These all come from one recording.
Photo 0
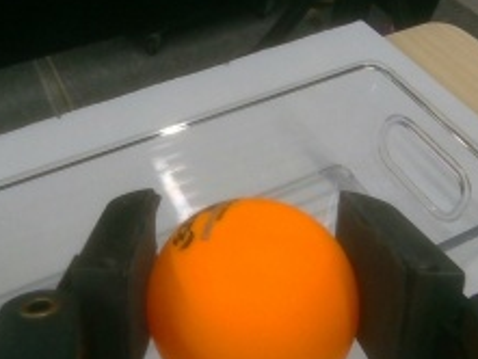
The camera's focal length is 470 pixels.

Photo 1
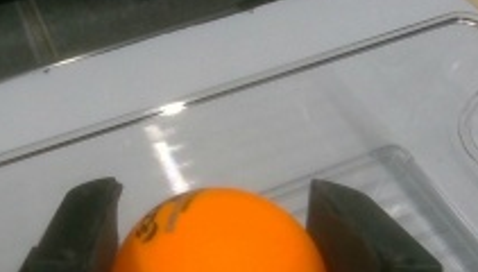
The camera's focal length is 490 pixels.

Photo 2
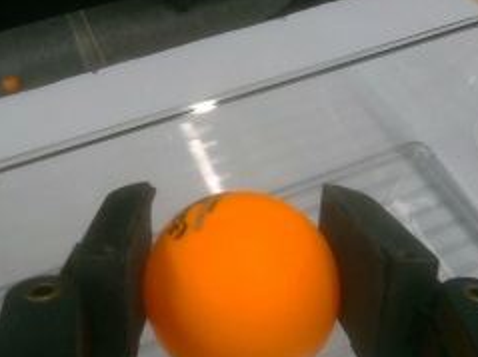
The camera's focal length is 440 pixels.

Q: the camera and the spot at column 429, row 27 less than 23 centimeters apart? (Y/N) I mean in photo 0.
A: N
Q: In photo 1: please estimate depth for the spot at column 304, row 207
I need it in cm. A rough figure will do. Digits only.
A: 22
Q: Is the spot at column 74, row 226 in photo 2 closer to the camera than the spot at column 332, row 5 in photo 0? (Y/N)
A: Y
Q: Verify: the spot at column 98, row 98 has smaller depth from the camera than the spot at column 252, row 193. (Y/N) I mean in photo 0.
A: N
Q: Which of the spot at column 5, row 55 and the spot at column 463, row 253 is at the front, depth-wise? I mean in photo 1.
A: spot at column 463, row 253
